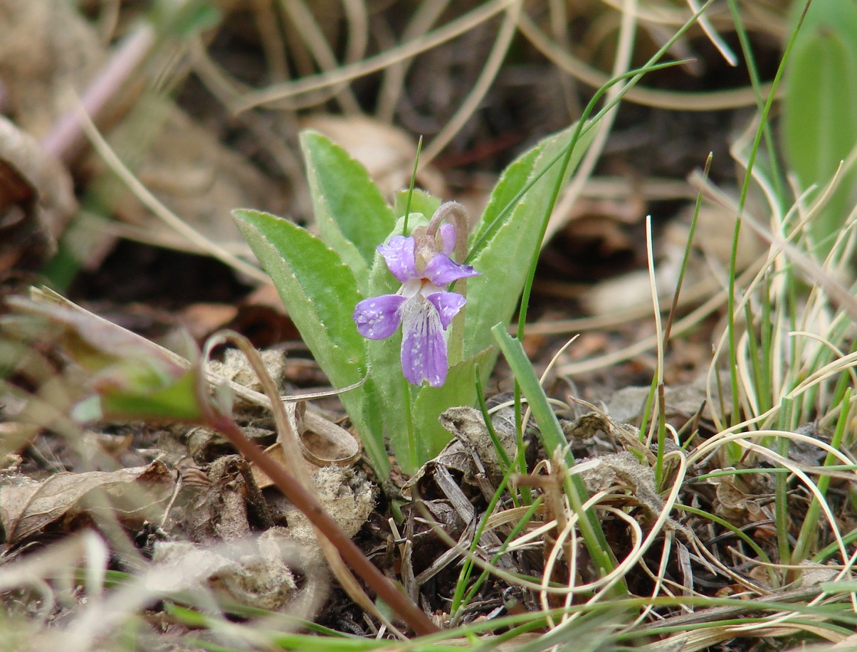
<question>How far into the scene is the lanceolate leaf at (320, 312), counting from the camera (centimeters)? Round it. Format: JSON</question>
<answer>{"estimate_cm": 14}</answer>
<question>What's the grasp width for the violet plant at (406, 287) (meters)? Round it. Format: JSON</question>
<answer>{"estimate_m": 0.04}</answer>
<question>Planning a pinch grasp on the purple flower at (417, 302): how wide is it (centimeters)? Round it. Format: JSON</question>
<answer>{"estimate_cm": 1}</answer>
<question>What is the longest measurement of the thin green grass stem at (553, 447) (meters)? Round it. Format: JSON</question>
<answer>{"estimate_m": 0.03}</answer>
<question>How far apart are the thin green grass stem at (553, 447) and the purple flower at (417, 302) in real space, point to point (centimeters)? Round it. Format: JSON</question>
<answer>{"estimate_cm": 2}</answer>
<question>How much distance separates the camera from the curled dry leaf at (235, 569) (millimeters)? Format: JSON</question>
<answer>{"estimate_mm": 114}</answer>
